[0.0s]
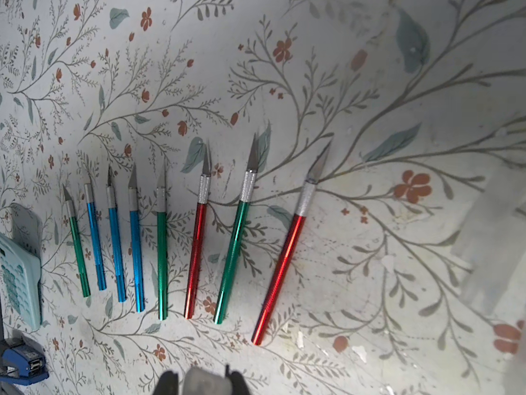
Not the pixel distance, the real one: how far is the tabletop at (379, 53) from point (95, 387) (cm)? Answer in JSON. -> {"result_cm": 43.2}
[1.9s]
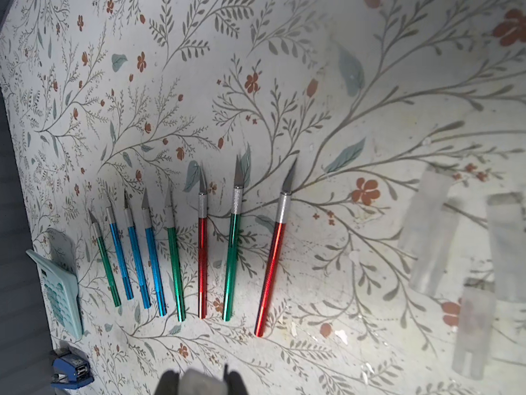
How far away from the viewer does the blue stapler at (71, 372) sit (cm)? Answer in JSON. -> {"result_cm": 49.1}
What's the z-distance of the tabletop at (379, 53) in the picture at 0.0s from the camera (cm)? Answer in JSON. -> {"result_cm": 18.1}
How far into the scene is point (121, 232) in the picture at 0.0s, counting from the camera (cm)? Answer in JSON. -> {"result_cm": 30.8}
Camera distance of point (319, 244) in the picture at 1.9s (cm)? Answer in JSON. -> {"result_cm": 22.4}
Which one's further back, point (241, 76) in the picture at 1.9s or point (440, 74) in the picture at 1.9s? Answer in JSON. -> {"result": "point (241, 76) in the picture at 1.9s"}
